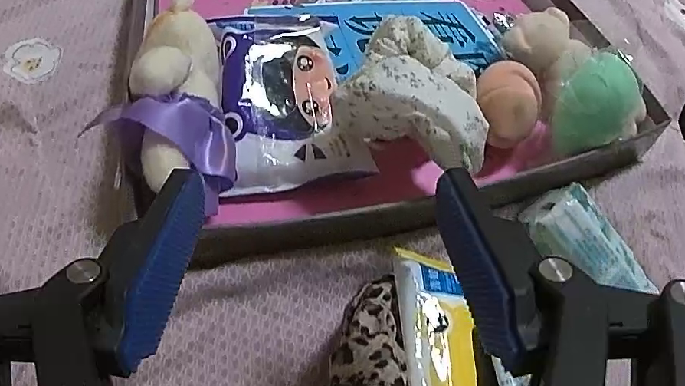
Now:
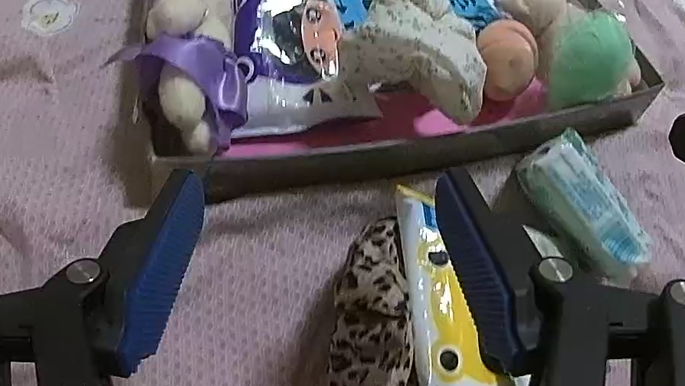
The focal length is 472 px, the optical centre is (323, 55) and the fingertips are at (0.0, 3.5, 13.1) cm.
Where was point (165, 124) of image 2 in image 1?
[149, 191]
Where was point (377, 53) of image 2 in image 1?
[371, 111]
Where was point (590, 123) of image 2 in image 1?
[595, 166]
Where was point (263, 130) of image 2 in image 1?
[254, 189]
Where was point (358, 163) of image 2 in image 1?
[353, 224]
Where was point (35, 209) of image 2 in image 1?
[20, 273]
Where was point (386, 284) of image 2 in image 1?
[382, 360]
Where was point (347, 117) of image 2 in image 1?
[341, 172]
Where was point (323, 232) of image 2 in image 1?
[318, 295]
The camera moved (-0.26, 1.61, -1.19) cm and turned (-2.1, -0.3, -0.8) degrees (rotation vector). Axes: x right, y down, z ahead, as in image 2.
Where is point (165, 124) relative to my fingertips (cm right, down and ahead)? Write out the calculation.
Match in image 1: (149, 191)
Lens distortion: too large to triangulate
Estimated depth ≈ 17.6 cm
Right of the camera ≈ -6.1 cm
Down from the camera ≈ 2.7 cm
Offset = (right, down, depth) − fingertips = (-6.1, 2.7, 17.6) − (0.0, 3.5, 13.1) = (-6.1, -0.8, 4.5) cm
If I closed now, would that point be between the fingertips? no
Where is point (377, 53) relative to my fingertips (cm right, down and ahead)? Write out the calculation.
Match in image 1: (371, 111)
Lens distortion: small
Corrected for the turn = (371, 111) rotated by (2.1, 0.3, 0.8) degrees = (373, 94)
Shift in y = 94 − 53 = 41 px
Pixels from centre = 94 − 55 = 39 px
Depth = (focal length × move down − pixels from centre × move ahead) ÷ shift = (472 × 1.61 − 39 × (-1.19)) ÷ 41 = (759.92 − (-46.41)) ÷ 41 = 806.33 ÷ 41 = 19.7 cm
Right of the camera = (x − centre x) × depth ÷ focal length = (377 − 323) × 19.7 ÷ 472 = 2.3 cm
Down from the camera = (y − centre y) × depth ÷ focal length = (53 − 55) × 19.7 ÷ 472 = -0.1 cm
Offset = (right, down, depth) − fingertips = (2.3, -0.1, 19.7) − (0.0, 3.5, 13.1) = (2.3, -3.6, 6.6) cm
If I closed now, would that point be between the fingertips? no
